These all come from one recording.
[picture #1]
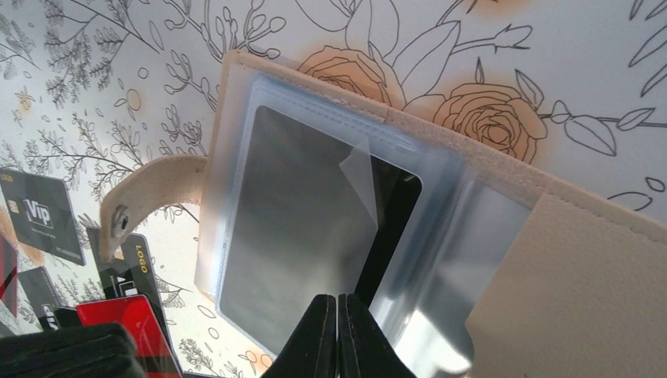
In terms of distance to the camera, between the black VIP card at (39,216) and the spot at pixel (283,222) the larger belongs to the black VIP card at (39,216).
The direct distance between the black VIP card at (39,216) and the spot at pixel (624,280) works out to 286 millimeters.
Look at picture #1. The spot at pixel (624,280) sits 64 millimeters from the camera.
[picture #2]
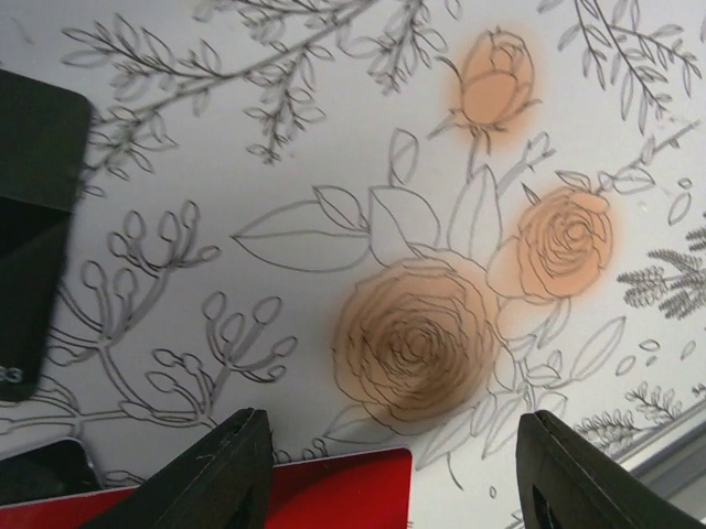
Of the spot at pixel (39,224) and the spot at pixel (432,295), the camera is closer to the spot at pixel (39,224).
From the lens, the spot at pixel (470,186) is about 98 millimeters away.
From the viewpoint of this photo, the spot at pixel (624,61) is 100 millimeters away.
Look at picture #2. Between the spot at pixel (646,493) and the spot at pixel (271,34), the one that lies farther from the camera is the spot at pixel (271,34).
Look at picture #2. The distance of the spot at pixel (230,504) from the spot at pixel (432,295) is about 54 millimeters.
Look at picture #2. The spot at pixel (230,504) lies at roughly 76 millimeters from the camera.
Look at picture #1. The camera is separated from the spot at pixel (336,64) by 97 millimeters.
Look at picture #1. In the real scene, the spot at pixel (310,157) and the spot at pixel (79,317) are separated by 224 millimeters, point to point.
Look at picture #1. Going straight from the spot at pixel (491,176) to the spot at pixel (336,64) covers 52 millimeters.
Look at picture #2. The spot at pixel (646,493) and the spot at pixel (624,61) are 88 millimeters apart.
